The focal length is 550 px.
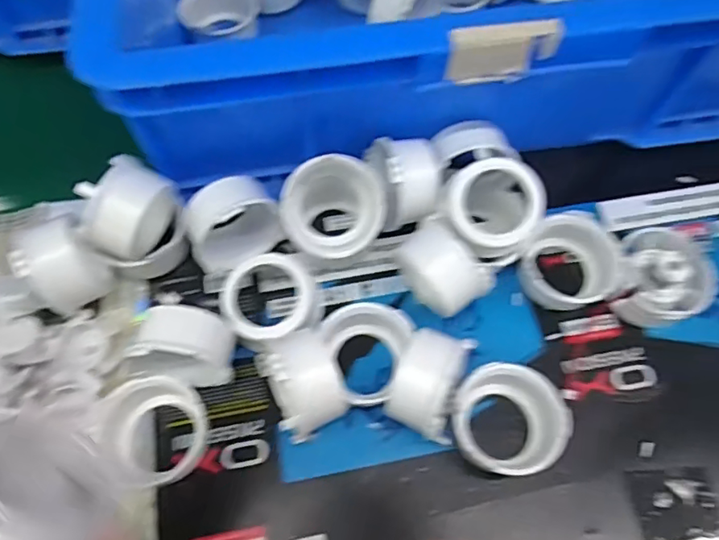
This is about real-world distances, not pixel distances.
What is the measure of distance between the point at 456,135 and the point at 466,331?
0.380 feet

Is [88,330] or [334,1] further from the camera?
[334,1]

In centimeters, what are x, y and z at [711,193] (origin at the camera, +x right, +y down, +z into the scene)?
(22.9, -4.9, 35.6)

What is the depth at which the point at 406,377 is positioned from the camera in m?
0.26

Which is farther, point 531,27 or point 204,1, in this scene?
point 204,1

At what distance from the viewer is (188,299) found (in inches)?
12.74

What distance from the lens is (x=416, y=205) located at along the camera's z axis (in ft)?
1.02

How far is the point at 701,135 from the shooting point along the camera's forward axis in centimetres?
37.0

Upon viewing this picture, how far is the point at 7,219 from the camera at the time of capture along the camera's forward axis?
0.35m

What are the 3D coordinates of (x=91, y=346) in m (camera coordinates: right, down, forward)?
(-0.150, 0.043, 0.307)

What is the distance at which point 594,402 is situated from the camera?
0.997 ft

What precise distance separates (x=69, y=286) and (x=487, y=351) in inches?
9.20

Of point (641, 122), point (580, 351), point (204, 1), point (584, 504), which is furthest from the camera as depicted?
point (204, 1)

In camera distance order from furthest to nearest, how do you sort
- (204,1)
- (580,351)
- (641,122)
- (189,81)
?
(204,1), (641,122), (580,351), (189,81)

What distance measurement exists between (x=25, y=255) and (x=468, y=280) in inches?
8.95

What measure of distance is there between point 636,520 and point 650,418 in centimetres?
5.5

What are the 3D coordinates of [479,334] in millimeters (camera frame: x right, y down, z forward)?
(70, 38, 321)

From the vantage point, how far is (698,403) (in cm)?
30.7

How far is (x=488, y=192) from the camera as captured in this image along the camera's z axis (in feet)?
1.11

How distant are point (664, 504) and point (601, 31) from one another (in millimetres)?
236

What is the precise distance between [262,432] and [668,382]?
0.750 ft

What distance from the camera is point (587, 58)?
269 millimetres

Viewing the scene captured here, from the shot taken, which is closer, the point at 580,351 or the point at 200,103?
the point at 200,103
